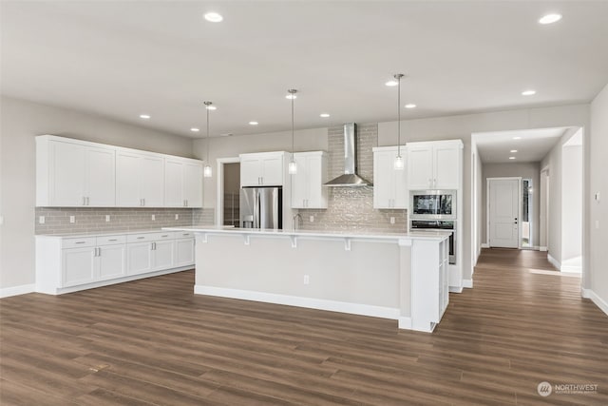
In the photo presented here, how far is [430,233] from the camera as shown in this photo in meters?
4.99

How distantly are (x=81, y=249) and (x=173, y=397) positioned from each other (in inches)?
167

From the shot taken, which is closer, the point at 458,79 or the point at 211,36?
the point at 211,36

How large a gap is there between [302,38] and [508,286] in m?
5.38

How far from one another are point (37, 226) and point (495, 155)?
427 inches

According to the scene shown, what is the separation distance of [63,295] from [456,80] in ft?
20.0

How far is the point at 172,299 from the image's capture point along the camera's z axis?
5.61 metres

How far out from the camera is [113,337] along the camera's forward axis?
3939 millimetres

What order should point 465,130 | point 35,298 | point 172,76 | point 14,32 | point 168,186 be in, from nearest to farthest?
point 14,32 < point 172,76 < point 35,298 < point 465,130 < point 168,186

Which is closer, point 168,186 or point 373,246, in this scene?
point 373,246

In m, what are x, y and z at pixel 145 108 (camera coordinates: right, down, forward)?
(-2.50, -1.49, 6.30)

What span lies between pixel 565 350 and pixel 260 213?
207 inches

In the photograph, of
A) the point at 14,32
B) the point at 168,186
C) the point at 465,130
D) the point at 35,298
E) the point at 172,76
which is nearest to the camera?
the point at 14,32

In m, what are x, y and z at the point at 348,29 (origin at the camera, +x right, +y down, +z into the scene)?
(0.38, -1.48, 3.40)

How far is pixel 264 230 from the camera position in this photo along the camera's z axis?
17.9ft

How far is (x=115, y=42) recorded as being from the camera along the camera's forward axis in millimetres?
3695

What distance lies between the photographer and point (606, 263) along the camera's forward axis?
501 cm

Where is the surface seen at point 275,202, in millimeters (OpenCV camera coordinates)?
(-528, -18, 7512)

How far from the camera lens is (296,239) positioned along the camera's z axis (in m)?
5.20

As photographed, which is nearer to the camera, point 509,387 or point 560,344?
point 509,387

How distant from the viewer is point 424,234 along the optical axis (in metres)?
4.68

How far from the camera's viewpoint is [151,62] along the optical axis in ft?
13.9

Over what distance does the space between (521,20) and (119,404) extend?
4.10 meters
